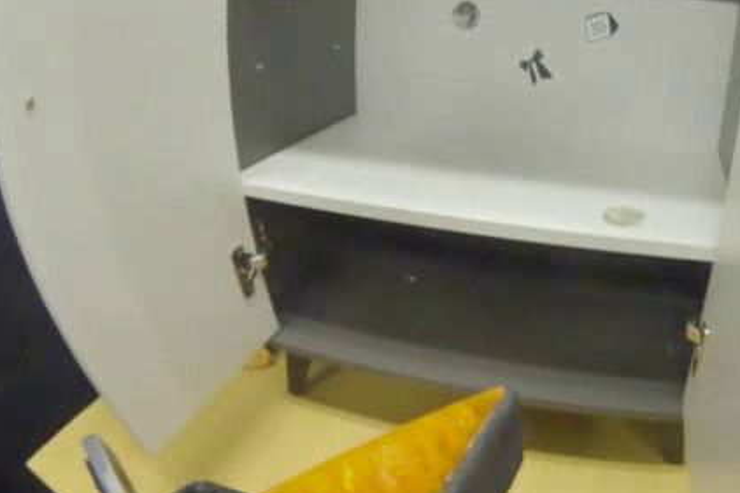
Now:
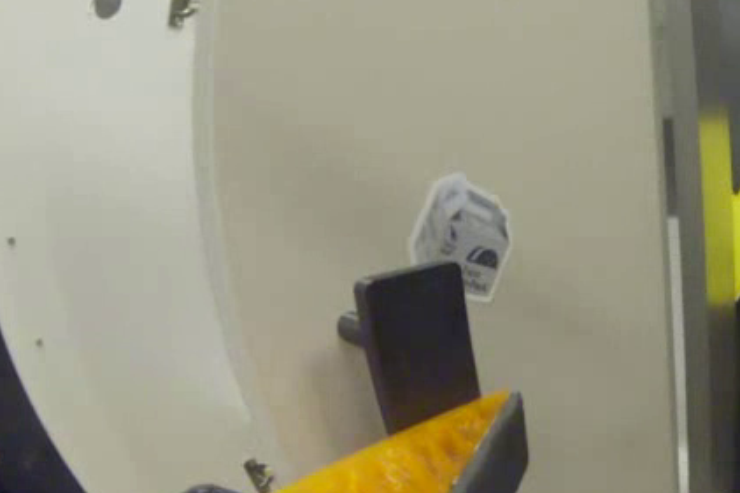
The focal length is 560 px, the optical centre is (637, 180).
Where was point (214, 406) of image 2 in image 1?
[214, 181]
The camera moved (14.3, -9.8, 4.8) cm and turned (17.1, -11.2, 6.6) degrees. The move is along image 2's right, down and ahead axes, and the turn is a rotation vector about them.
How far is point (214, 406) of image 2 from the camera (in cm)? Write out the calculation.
In image 1: (214, 181)
Lens distortion: too large to triangulate
Estimated depth: about 42.3 cm
